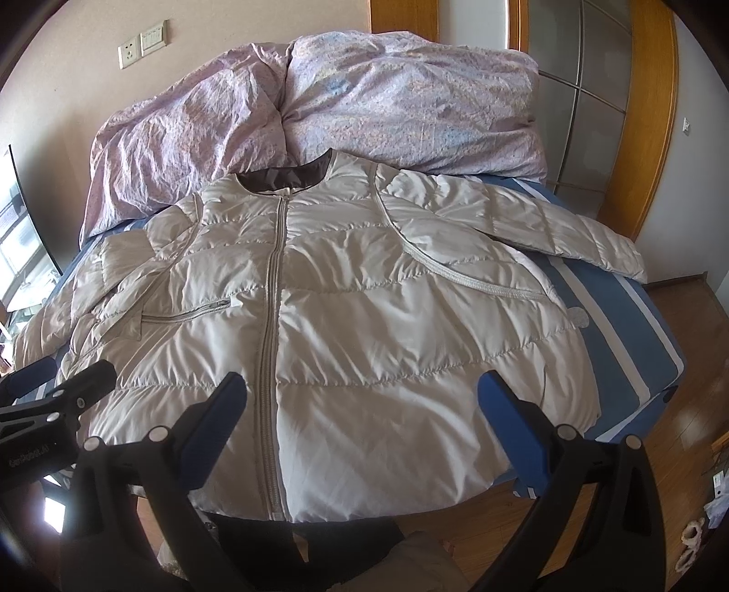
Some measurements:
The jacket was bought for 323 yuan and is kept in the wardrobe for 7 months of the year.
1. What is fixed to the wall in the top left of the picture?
sockets or switches
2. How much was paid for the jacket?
The jacket was bought for 323 yuan.
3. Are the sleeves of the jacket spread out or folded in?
The sleeves are spread out to the sides.
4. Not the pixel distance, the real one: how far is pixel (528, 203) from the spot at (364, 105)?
That's roughly 0.361 m.
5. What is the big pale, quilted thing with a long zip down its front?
a puffer jacket
